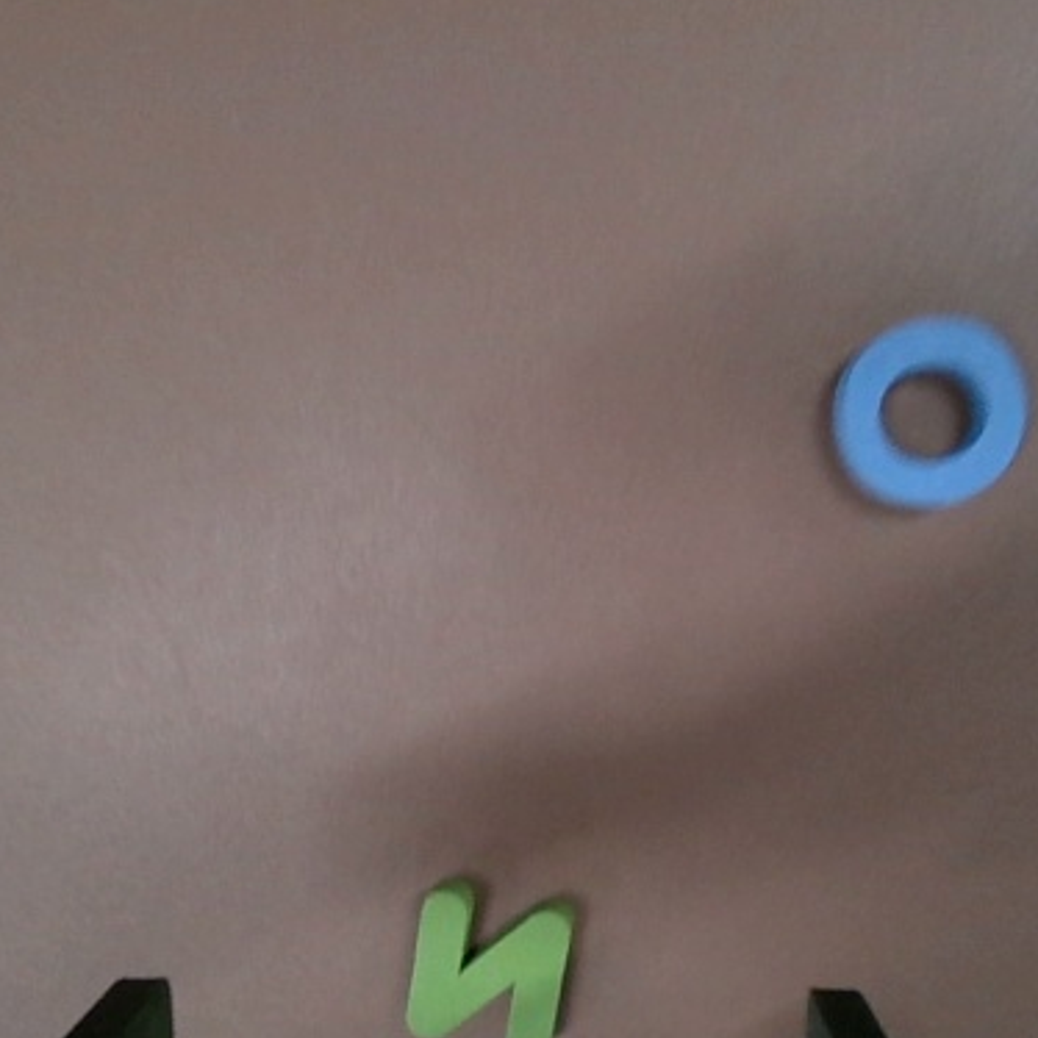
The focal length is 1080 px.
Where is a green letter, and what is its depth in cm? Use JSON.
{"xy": [528, 961], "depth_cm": 21.2}
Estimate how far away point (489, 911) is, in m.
0.218
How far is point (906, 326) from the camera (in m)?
0.190
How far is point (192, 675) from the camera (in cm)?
21.6
